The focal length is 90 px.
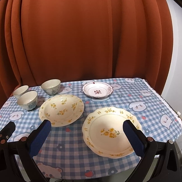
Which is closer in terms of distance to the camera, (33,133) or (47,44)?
(33,133)

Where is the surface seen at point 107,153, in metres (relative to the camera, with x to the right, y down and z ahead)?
(0.051, 0.178, 0.195)

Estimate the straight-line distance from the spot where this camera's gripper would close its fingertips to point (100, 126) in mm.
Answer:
203

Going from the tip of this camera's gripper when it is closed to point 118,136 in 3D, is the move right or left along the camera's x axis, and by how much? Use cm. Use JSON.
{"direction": "right", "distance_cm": 10.4}

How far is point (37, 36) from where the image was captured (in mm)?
398

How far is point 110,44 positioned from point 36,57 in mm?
508

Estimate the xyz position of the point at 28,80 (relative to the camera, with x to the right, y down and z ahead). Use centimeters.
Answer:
(-48.7, -9.3, 54.9)

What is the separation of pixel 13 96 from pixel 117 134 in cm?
74.7

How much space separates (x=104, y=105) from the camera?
41.6 cm

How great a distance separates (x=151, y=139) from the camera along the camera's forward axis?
0.060 m

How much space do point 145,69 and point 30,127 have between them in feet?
3.001

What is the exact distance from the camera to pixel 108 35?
0.473 metres

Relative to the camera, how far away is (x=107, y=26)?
17.06 inches

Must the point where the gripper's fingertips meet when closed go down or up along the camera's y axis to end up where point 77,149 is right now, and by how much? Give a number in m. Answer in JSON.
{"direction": "down", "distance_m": 0.144}

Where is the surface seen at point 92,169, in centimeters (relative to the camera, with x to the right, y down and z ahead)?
(0.8, 22.6, 17.0)

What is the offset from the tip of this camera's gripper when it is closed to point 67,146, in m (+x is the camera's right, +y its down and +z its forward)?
(-0.071, 0.141, 0.108)

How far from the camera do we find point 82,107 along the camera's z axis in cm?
35.7

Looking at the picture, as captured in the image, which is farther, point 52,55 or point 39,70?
point 39,70

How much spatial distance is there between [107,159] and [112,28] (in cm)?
66.6

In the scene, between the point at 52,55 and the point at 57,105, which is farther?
the point at 52,55

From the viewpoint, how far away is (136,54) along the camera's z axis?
1.917ft

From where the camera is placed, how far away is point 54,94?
50.3 cm

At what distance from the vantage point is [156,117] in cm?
32.7

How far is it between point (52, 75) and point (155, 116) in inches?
27.74

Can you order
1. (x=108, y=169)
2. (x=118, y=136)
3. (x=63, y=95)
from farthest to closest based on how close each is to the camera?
(x=63, y=95) → (x=118, y=136) → (x=108, y=169)

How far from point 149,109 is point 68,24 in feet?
2.213

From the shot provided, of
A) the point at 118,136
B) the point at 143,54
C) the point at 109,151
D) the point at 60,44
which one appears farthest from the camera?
the point at 143,54
